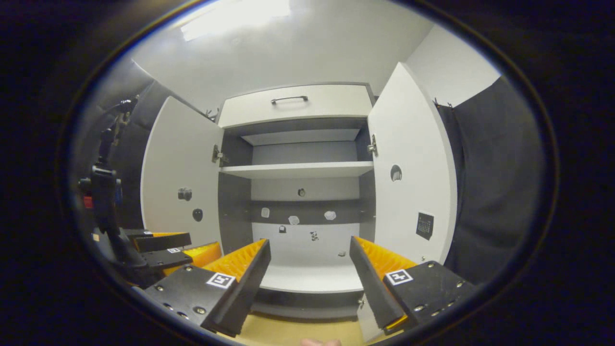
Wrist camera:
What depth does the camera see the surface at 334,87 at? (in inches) 17.2
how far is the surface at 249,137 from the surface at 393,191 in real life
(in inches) 21.3
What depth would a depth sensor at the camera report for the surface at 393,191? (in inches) 11.3
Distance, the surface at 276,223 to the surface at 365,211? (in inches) 14.8
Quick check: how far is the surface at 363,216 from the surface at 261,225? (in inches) 17.3
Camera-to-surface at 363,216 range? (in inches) 21.5
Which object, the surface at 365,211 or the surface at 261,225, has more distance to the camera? surface at 261,225
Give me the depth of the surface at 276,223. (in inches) 25.3
